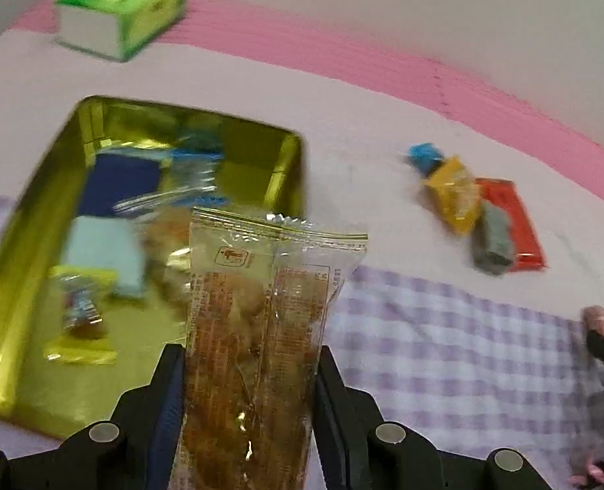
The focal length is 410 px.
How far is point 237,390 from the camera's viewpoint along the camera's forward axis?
4.09 inches

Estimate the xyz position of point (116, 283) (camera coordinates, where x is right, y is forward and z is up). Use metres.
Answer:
(-0.112, 0.228, -0.023)

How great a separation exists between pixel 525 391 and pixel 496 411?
43 millimetres

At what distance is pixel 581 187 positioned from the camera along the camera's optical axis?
51.0 cm

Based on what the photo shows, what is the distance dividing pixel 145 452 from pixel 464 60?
64.4 cm

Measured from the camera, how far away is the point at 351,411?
87mm

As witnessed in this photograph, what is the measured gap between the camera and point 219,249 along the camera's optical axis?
0.118m

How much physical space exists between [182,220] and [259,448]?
18.2 cm

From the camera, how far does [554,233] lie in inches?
16.47

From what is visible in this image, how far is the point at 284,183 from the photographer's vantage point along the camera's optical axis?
0.319 metres

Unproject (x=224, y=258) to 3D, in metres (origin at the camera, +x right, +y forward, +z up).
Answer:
(-0.022, 0.116, -0.004)

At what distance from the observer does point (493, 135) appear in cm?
48.7

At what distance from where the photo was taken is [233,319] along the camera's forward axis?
0.109 metres

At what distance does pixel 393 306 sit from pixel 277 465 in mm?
211

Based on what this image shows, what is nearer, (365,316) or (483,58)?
(365,316)

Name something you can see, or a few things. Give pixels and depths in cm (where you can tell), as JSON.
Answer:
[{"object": "gold tin", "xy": [6, 332], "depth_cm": 19.7}, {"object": "clear snack packet", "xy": [260, 365]}, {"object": "green tissue pack", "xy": [125, 10], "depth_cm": 32.3}]

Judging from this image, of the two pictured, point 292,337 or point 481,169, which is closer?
point 292,337

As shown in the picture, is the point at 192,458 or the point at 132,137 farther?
the point at 132,137
